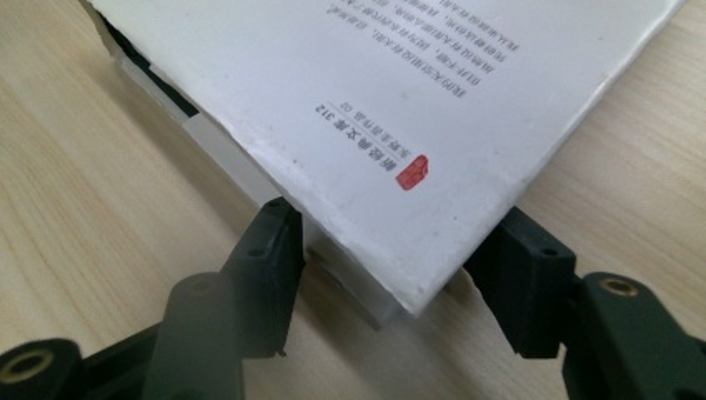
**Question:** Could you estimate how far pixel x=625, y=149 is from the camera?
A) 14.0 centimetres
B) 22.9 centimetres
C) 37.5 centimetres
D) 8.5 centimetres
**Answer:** A

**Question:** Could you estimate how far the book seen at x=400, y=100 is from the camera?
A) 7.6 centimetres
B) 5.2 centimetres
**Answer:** A

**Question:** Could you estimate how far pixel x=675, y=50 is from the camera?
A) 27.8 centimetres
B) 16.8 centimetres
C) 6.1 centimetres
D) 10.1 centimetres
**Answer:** B

